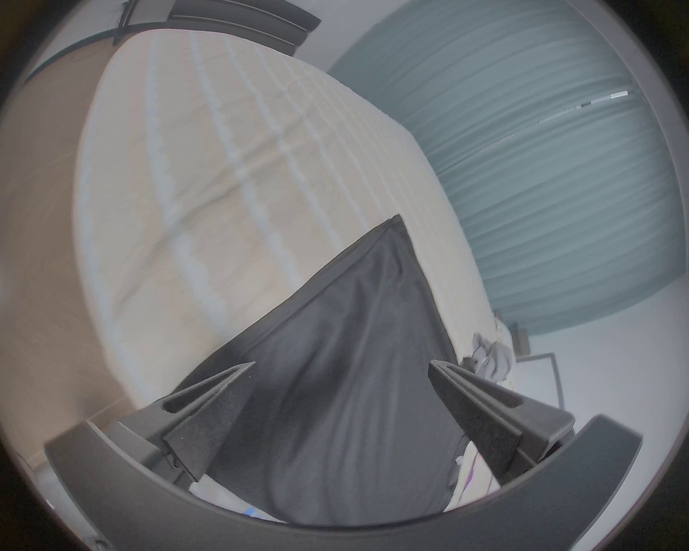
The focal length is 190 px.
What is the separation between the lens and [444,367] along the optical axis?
78 millimetres

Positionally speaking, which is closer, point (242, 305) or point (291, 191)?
point (242, 305)

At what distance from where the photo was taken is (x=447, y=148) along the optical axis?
1.158 metres

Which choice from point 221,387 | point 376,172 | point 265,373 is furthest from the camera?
point 376,172

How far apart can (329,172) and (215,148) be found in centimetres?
16.2

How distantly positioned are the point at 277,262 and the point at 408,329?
22.1cm

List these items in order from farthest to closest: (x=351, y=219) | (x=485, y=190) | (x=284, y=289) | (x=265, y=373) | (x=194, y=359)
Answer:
(x=485, y=190), (x=351, y=219), (x=284, y=289), (x=265, y=373), (x=194, y=359)

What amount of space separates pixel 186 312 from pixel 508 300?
2000 millimetres

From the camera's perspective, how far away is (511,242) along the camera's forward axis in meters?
1.148

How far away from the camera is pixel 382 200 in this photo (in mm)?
348

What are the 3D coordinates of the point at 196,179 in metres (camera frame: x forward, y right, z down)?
(0.129, -0.132, -0.087)

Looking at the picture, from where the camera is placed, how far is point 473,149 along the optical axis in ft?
3.449

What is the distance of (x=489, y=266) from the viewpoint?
4.353 ft

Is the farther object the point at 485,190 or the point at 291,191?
the point at 485,190

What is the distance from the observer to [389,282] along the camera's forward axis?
0.898 feet

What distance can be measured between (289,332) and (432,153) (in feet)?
5.507

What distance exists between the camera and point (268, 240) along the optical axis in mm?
167

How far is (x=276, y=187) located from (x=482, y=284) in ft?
4.371

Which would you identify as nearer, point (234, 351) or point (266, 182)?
point (234, 351)

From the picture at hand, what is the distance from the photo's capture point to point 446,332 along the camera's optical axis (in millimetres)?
365

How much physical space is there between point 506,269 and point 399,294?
1.588m

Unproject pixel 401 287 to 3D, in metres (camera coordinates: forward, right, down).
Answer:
(0.291, 0.091, 0.019)

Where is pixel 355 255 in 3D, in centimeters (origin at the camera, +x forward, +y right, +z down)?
(24.1, 1.4, -2.7)
